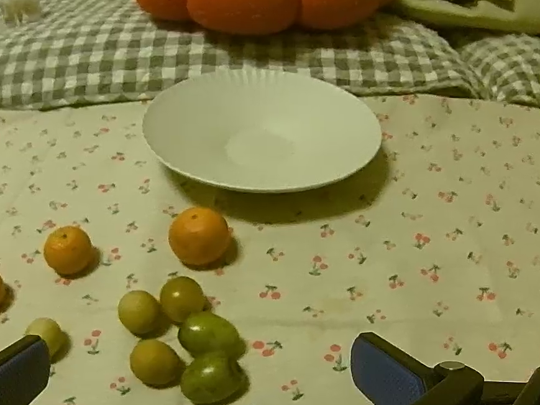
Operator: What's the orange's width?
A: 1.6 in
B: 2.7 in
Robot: A
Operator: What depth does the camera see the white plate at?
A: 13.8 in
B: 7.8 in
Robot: A
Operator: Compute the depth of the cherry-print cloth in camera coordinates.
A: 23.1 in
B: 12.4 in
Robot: B
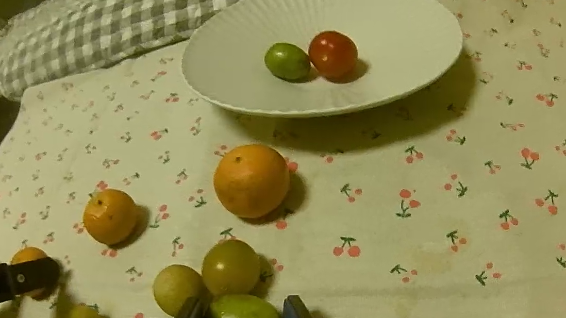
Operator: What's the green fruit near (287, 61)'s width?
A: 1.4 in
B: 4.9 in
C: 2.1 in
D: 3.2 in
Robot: A
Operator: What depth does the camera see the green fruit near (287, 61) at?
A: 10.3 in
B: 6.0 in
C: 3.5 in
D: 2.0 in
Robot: A
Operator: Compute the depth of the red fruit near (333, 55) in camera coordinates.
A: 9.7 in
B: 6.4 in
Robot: A
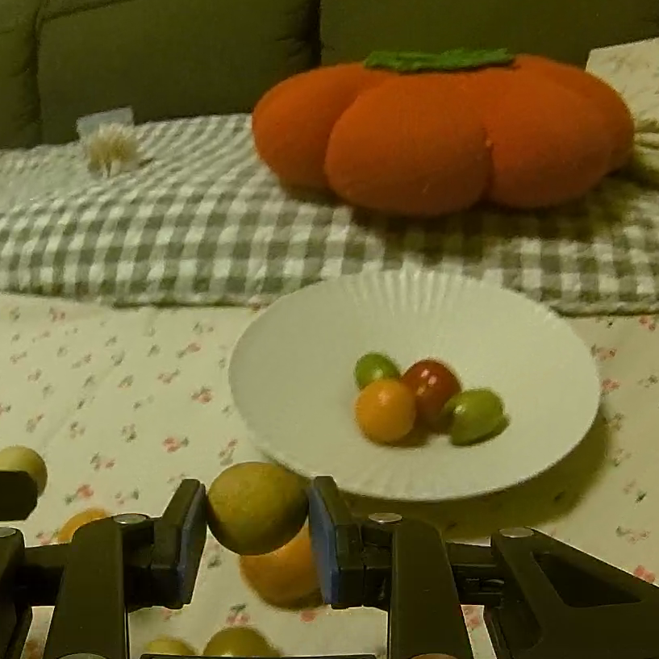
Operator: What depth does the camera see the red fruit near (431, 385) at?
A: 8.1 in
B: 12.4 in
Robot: B
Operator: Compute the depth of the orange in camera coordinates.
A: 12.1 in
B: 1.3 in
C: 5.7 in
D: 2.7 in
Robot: A
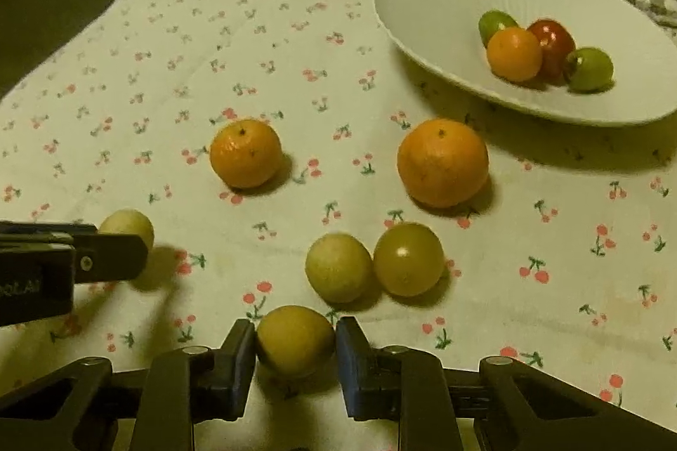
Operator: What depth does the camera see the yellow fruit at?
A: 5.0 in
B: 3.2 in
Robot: A
